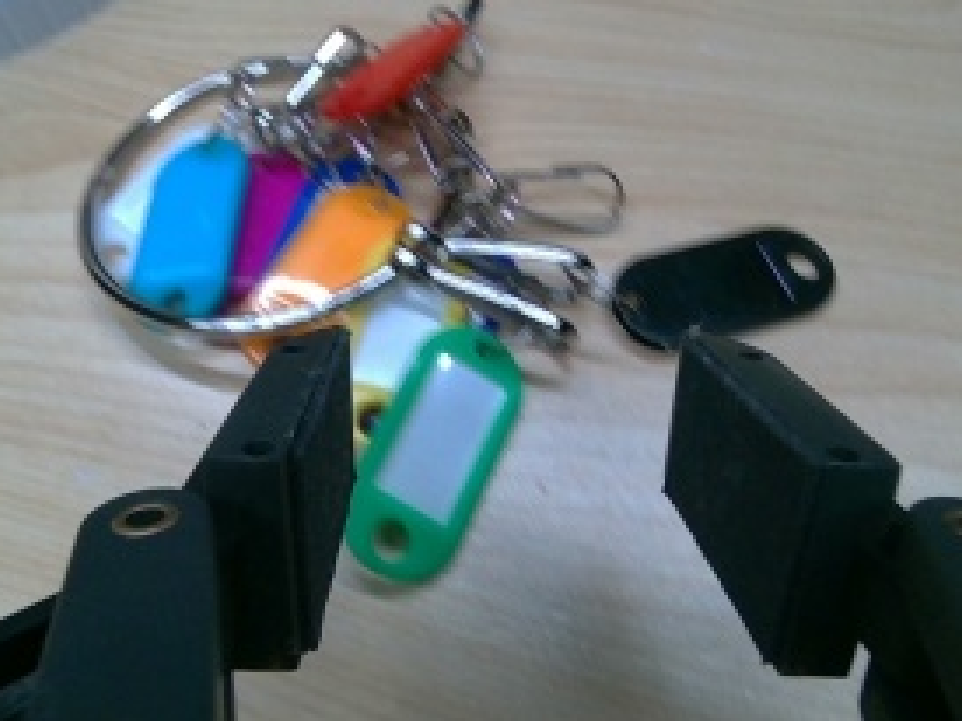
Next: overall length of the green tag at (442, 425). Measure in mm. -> Around 47 mm
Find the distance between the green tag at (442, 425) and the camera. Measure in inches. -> Around 5.2 in
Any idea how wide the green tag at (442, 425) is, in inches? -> Around 0.9 in
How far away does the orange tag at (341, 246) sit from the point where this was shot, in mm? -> Around 151 mm
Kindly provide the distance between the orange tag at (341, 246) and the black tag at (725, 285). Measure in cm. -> Around 7.7 cm
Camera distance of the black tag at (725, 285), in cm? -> Around 15.2 cm
